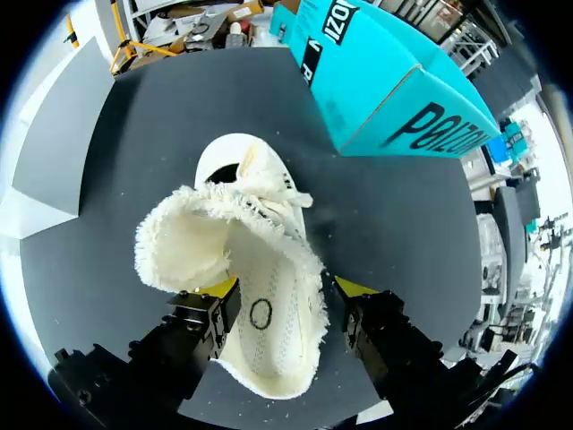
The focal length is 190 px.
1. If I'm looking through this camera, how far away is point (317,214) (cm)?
20.8
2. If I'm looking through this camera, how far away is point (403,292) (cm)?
20.9
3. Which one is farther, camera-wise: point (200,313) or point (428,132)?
point (428,132)
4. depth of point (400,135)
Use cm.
19.1
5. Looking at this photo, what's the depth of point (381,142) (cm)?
20.7
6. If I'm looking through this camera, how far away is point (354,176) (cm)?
23.0
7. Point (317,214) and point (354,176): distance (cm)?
7.5
